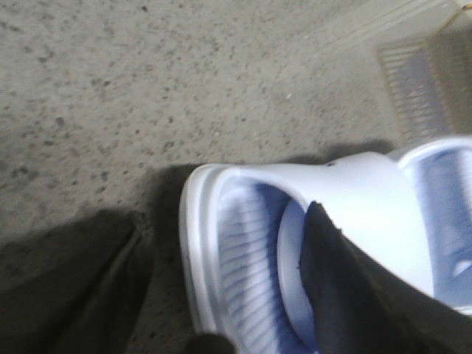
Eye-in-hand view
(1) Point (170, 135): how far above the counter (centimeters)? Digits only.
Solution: 0
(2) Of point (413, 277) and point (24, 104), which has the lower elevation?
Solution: point (24, 104)
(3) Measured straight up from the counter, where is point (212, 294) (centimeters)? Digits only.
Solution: 3
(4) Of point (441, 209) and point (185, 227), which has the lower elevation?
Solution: point (185, 227)
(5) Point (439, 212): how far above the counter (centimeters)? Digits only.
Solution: 5
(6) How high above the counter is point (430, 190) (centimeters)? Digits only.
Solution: 5
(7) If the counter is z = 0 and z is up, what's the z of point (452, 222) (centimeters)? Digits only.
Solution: 5
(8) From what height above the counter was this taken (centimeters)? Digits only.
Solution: 12
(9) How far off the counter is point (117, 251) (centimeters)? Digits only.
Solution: 4
